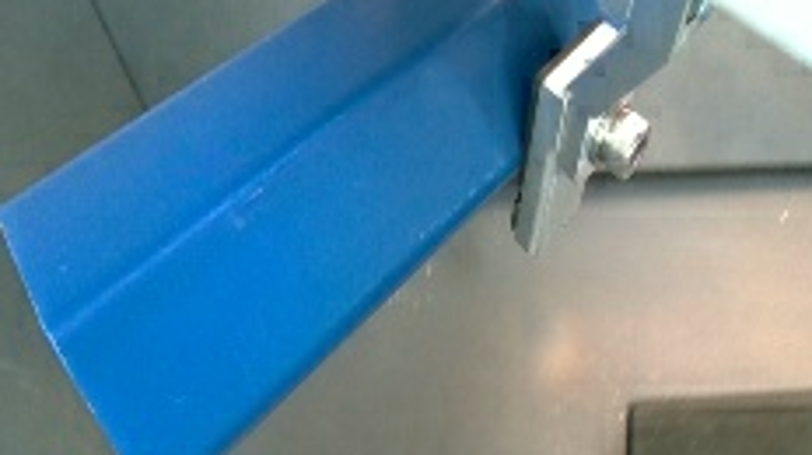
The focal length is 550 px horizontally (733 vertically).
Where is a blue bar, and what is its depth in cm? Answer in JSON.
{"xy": [187, 271], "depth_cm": 9.4}
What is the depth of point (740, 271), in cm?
28.9
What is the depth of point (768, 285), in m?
0.29
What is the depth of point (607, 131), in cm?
12.0
